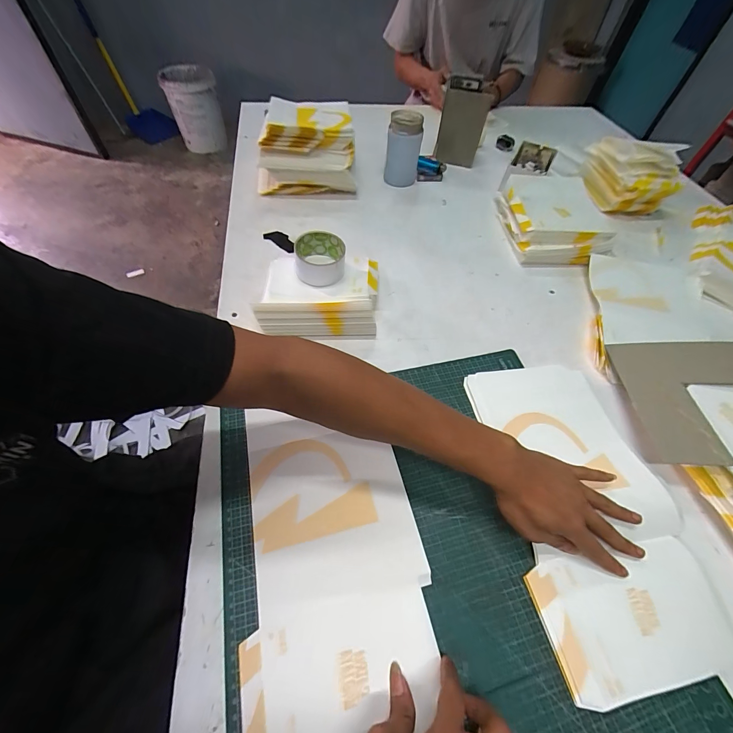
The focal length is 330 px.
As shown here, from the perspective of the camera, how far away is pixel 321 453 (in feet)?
1.337

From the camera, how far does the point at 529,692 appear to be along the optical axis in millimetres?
301

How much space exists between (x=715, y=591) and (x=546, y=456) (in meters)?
0.226

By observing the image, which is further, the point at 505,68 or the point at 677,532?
the point at 505,68

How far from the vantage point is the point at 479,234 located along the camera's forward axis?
2.300 feet

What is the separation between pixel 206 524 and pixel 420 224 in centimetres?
67.8

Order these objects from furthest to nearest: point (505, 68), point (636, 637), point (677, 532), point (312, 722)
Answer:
point (505, 68) > point (677, 532) > point (636, 637) > point (312, 722)

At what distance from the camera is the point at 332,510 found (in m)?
0.371

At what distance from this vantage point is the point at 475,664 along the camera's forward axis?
1.011 feet

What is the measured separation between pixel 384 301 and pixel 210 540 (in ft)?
1.387

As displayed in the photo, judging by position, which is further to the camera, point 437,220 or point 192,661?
point 437,220

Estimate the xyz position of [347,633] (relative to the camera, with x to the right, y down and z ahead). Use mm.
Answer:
(-18, 253, 311)

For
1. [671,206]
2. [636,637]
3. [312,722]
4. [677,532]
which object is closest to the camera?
[312,722]

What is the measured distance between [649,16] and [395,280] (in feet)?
8.282

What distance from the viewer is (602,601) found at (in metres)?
0.336

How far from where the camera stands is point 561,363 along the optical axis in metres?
0.518

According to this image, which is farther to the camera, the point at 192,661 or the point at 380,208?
the point at 380,208

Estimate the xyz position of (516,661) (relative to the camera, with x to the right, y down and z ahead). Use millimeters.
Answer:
(142, 280, 312)

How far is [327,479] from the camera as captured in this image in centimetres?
39.1

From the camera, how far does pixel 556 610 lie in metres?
0.330

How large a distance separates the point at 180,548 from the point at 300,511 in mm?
187

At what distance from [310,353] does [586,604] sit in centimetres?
37.3

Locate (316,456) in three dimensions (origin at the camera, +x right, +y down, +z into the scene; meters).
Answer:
(-0.062, 0.111, 0.405)
